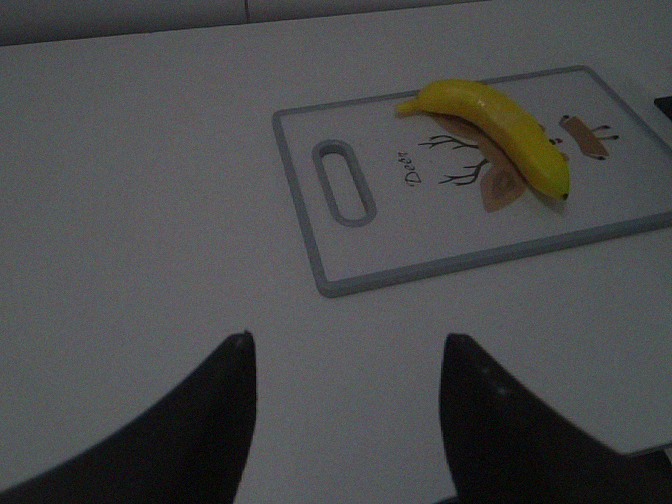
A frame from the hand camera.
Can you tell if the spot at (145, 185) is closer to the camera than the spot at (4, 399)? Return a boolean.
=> false
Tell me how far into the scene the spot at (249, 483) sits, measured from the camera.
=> Around 31.1 centimetres.
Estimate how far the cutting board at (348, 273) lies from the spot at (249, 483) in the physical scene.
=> The distance is about 16.2 centimetres.
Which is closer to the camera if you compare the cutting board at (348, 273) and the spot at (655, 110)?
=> I'd say the cutting board at (348, 273).
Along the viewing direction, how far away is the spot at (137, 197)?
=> 45.8 centimetres.
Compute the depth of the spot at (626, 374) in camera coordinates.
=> Estimated at 35.9 centimetres.
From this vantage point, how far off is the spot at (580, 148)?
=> I'd say 49.9 centimetres.
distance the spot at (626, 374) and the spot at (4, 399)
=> About 41.8 centimetres, straight-line.
